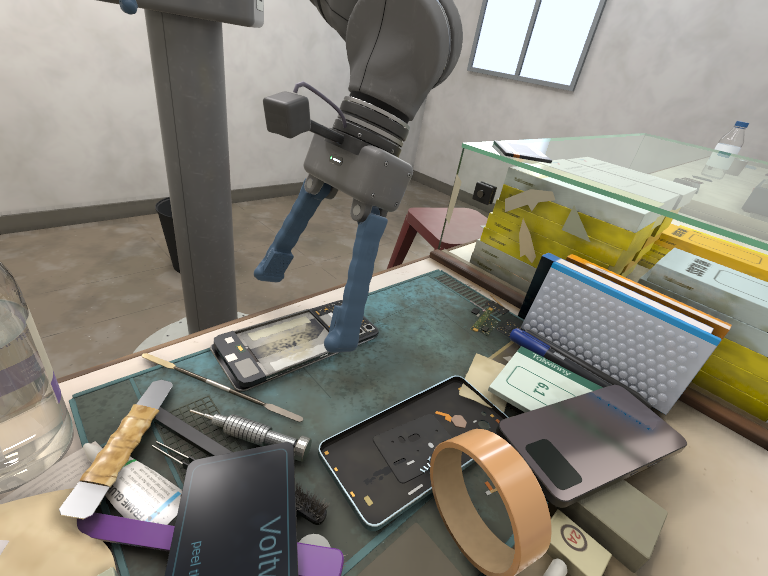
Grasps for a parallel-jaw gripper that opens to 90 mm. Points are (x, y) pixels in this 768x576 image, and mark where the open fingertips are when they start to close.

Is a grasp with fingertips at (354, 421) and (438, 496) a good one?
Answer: No

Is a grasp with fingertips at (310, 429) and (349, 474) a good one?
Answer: No

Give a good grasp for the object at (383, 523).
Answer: [[387, 400], [403, 419]]

